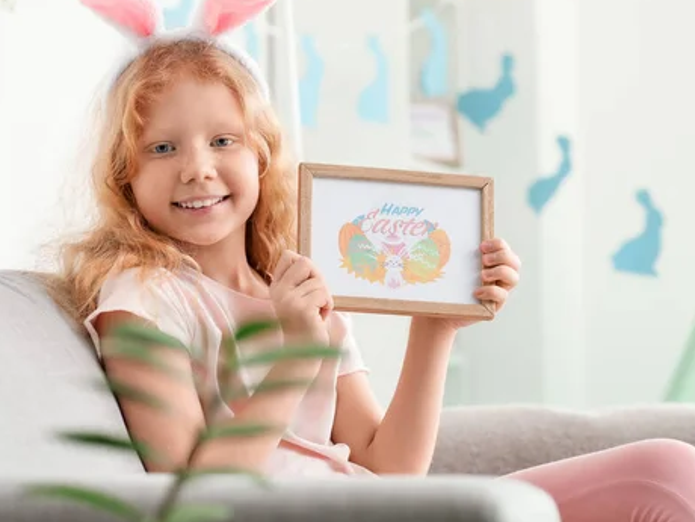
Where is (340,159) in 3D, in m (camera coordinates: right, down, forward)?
(-0.02, -0.24, 3.08)

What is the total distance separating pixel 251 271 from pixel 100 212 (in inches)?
7.4

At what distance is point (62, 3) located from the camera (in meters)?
2.00

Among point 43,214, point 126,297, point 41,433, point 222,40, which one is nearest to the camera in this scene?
point 41,433

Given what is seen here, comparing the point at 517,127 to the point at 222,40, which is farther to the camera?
the point at 517,127

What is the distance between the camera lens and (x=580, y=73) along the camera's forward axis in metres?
3.68

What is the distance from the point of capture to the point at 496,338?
3.54 m

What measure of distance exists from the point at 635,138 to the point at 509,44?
440 mm

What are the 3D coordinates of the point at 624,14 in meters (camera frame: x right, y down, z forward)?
(0.78, -0.70, 3.63)

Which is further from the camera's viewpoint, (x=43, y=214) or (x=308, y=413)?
(x=43, y=214)

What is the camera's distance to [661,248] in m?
3.54

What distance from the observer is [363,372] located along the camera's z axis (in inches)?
61.3

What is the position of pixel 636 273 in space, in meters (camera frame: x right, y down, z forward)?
(0.80, 0.03, 3.56)

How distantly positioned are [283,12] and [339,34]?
0.33m

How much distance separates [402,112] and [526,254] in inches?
22.0

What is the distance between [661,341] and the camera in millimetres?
3514

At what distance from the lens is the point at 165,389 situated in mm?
1214

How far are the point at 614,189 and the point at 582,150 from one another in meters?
0.15

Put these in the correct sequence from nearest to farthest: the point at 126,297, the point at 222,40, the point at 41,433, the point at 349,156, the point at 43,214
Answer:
1. the point at 41,433
2. the point at 126,297
3. the point at 222,40
4. the point at 43,214
5. the point at 349,156

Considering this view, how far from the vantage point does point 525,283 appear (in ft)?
11.5

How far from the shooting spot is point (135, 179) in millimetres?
1417

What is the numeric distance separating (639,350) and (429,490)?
3.05 metres

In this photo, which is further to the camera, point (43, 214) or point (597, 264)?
point (597, 264)
